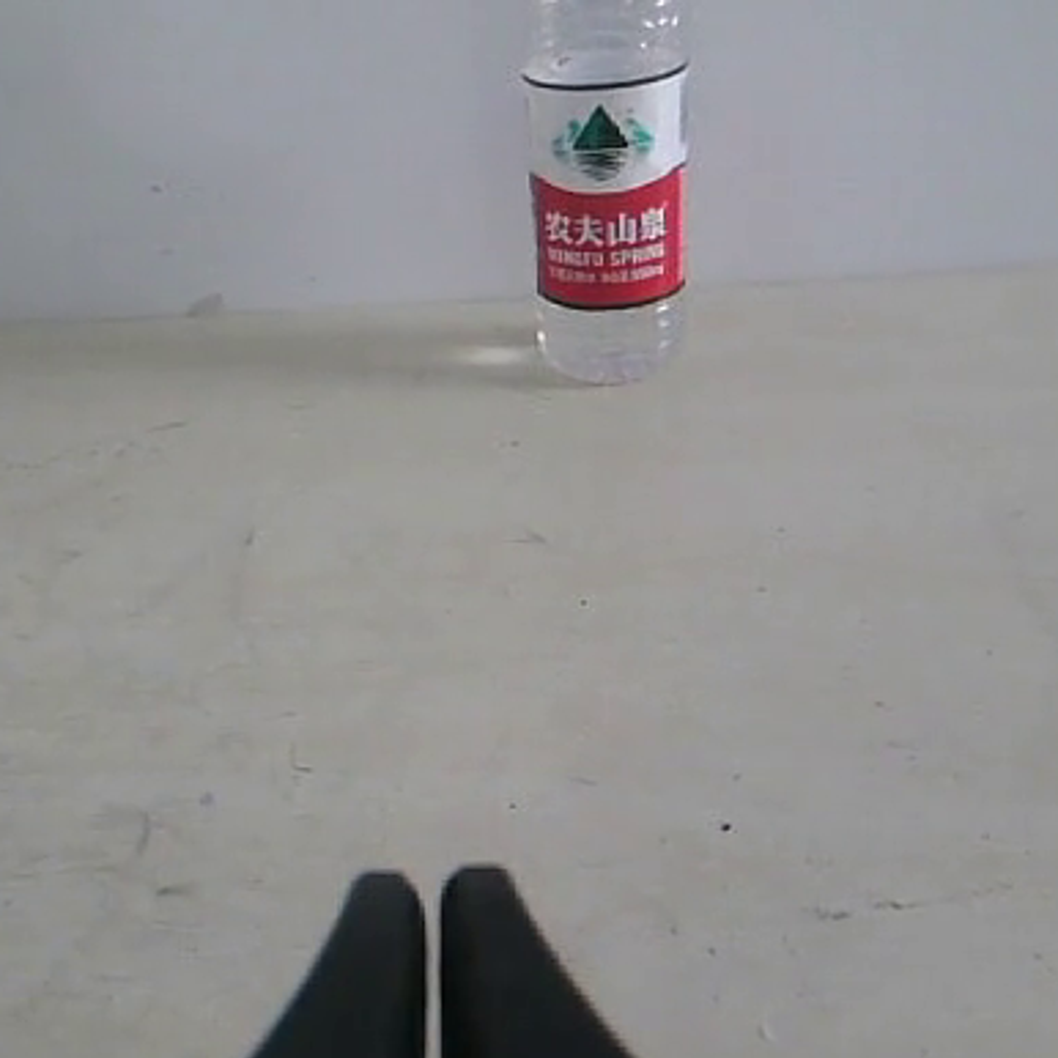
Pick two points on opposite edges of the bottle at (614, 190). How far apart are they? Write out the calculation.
Actual span ≈ 5.8 cm
Opposite edges: (533, 193), (681, 188)
Span in the image = sqrt((681 - 533)^2 + (193 - 188)^2) = 148 px
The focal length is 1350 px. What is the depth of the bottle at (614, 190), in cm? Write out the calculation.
Distance from the camera = focal length * actual span / span in the image = 1350 * 5.8 / 148 = 52.9 cm
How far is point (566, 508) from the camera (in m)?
0.508
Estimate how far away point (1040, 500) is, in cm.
47.8
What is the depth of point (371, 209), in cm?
65.2
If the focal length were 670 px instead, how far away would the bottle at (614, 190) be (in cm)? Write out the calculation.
Distance from the camera = focal length * actual span / span in the image = 670 * 5.8 / 148 = 26.3 cm
